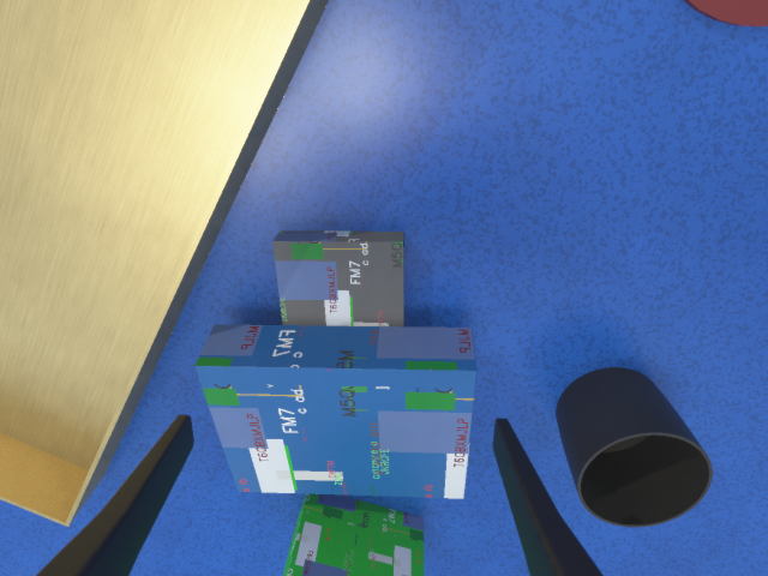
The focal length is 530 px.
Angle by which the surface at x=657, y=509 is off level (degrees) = 90
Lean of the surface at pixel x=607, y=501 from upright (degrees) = 1
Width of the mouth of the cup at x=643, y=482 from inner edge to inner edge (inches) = 2.2
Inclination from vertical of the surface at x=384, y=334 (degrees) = 10
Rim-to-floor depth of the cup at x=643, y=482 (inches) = 1.8
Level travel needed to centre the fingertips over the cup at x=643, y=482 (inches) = 5.9
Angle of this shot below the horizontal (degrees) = 63
